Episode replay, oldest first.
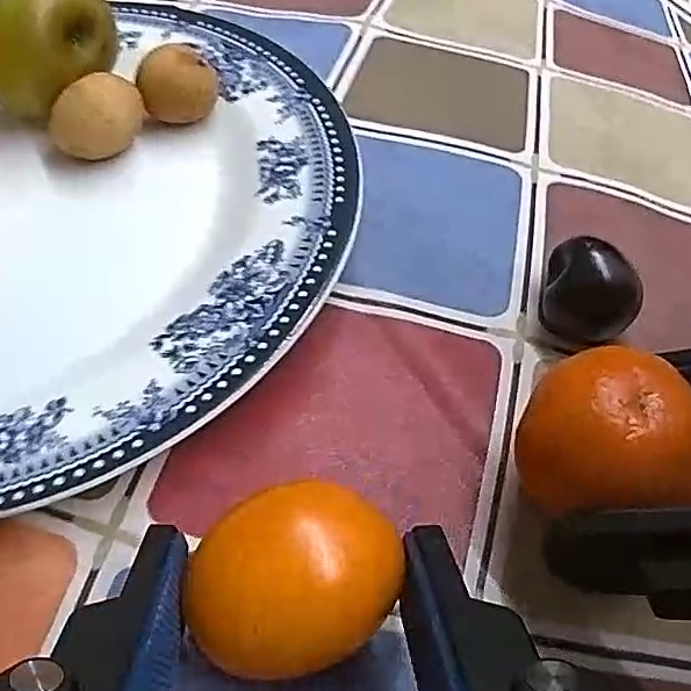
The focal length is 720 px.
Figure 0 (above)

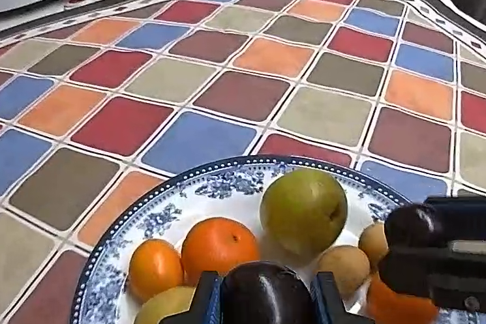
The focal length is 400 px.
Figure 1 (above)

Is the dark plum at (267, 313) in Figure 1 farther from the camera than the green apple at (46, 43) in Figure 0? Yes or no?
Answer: No.
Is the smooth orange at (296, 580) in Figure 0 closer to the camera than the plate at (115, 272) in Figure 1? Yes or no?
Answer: Yes.
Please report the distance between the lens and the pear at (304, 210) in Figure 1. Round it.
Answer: 21 centimetres.
